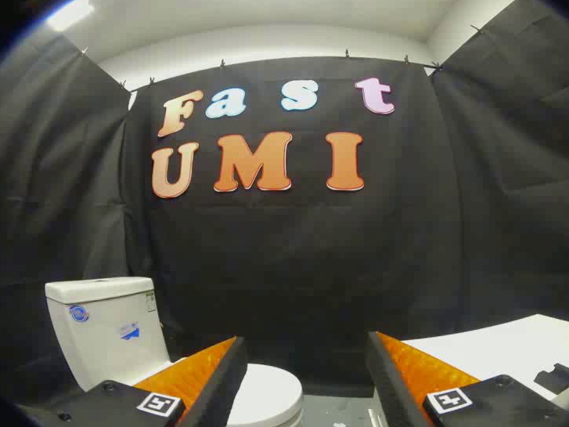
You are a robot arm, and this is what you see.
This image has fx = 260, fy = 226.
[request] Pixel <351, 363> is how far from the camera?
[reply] about 1004 millimeters
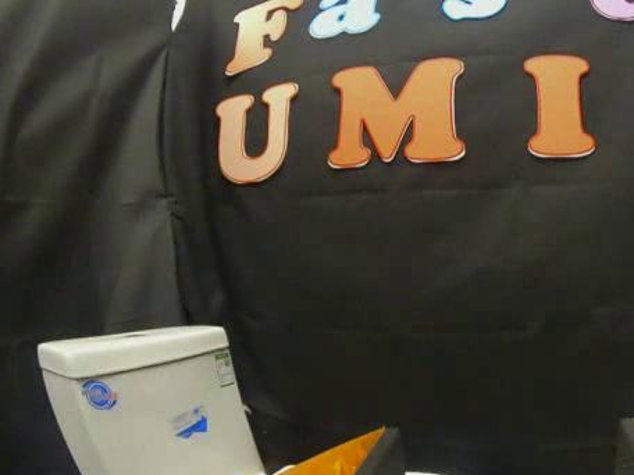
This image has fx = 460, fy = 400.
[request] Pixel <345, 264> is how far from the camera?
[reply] about 1299 millimeters
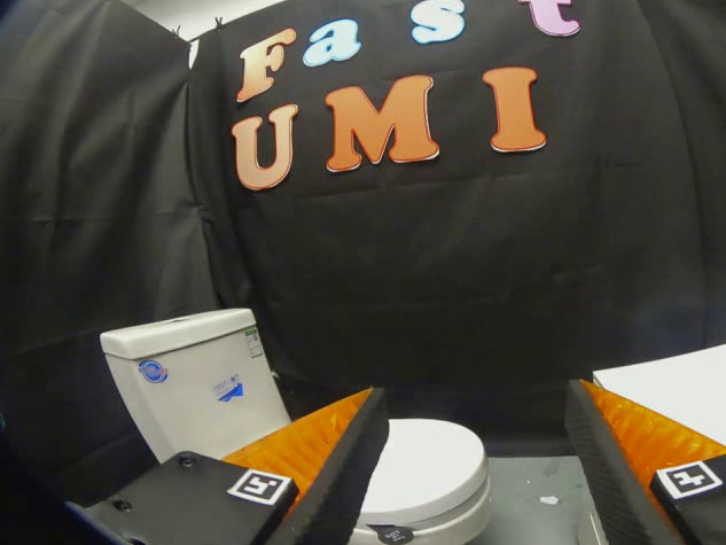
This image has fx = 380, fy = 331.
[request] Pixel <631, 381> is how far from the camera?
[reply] about 429 millimeters
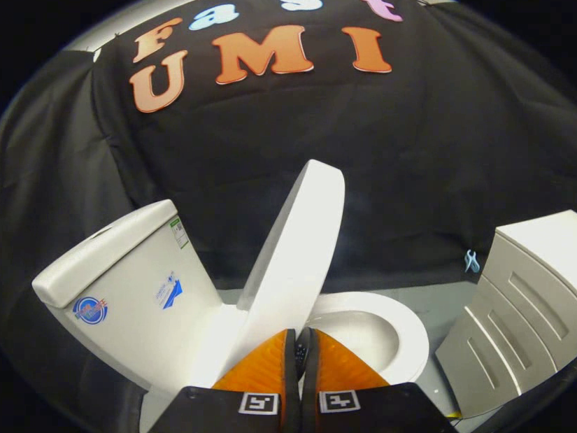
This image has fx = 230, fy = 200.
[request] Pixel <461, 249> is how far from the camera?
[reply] about 965 millimeters
